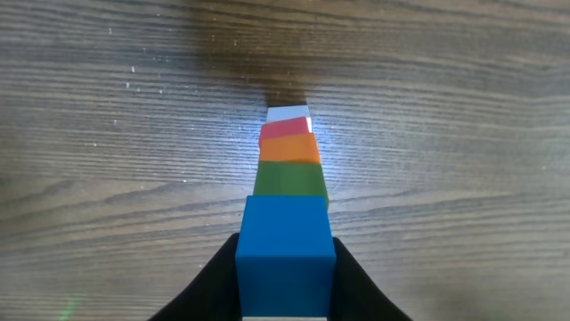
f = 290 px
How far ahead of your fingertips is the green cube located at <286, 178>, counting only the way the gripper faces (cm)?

2.1 centimetres

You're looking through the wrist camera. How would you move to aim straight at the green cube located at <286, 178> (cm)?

right by 0.0 centimetres, up by 1.7 centimetres

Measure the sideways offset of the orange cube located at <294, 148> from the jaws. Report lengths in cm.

right by 0.4 centimetres

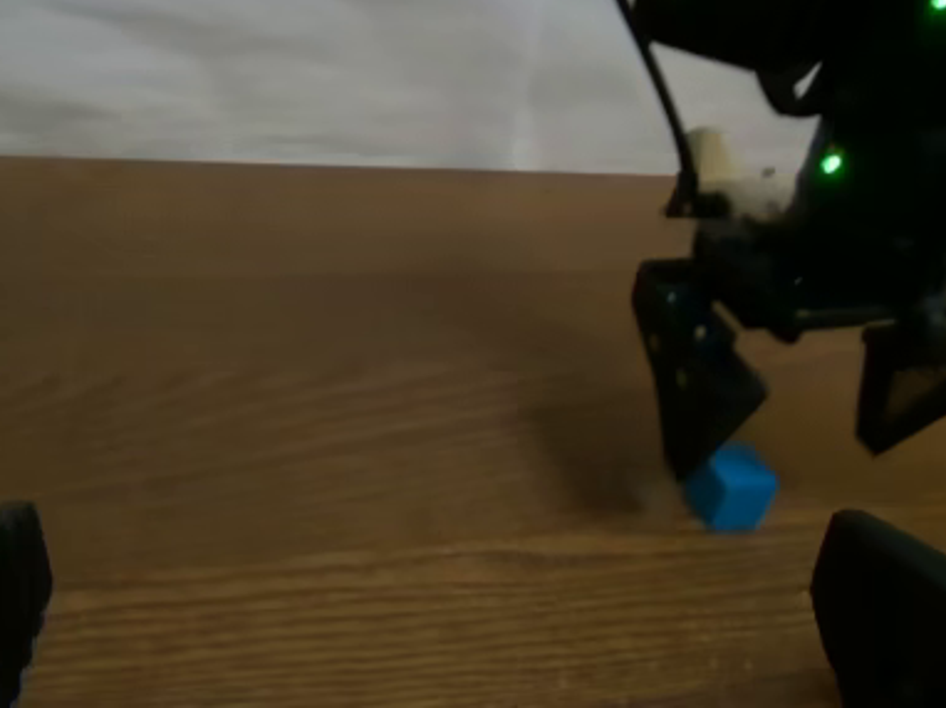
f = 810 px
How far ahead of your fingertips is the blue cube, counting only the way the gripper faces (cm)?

20.0 centimetres

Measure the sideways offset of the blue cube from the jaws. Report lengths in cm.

right by 12.0 centimetres

